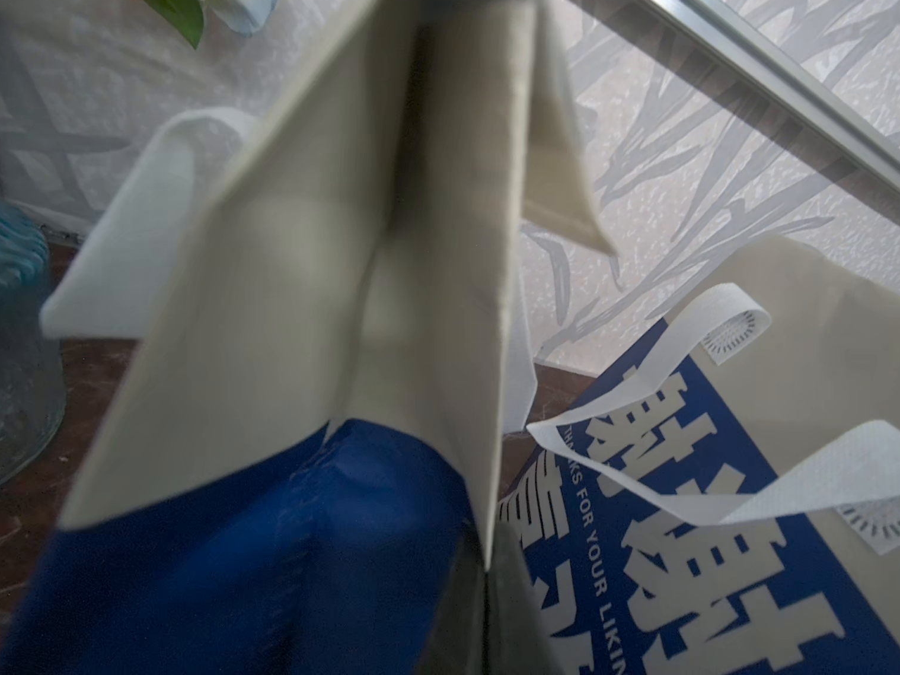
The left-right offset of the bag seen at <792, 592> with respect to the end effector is 10.0 cm right.
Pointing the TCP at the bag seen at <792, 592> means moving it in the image down.
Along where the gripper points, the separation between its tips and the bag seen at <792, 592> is 1.6 cm.
